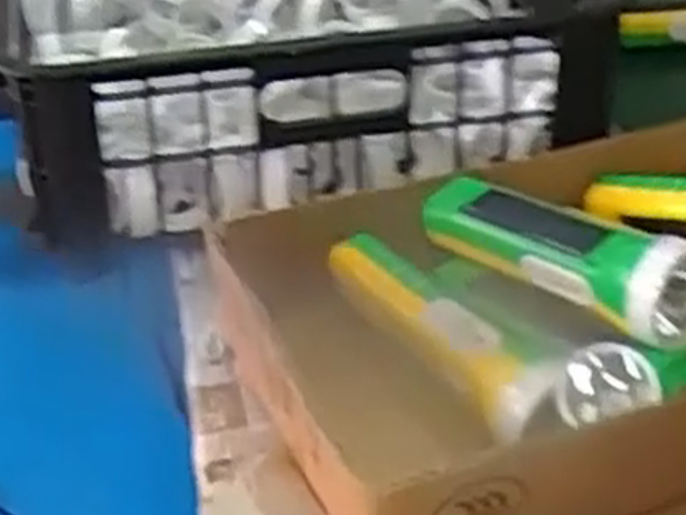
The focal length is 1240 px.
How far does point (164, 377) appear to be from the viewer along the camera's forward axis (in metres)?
1.86

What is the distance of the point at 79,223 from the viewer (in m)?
0.77

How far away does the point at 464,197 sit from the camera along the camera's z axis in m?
0.72

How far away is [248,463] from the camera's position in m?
0.60

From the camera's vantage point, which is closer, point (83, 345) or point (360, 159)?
point (360, 159)

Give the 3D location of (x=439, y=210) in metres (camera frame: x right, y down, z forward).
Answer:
(0.054, -0.026, 0.697)

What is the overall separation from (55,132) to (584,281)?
31.8cm

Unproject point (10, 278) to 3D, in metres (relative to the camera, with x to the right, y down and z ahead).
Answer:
(-0.542, 0.033, 2.016)

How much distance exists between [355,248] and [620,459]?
189mm

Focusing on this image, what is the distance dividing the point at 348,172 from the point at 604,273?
0.26 m

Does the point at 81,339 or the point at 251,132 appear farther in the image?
the point at 81,339

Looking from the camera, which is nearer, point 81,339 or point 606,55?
point 606,55

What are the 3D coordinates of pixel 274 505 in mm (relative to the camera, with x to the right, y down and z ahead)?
(-31, 114, 574)

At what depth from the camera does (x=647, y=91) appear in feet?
3.35

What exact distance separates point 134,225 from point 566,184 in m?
0.27

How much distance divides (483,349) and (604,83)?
305 millimetres

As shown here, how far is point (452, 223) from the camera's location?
69.7cm

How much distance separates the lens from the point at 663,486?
583 mm

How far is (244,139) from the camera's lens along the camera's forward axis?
771mm

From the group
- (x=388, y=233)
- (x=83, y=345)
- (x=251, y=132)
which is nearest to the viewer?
(x=388, y=233)

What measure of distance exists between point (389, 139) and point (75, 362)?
126.5 centimetres

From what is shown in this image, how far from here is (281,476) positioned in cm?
59.0

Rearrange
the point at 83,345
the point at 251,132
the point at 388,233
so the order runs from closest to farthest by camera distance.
1. the point at 388,233
2. the point at 251,132
3. the point at 83,345
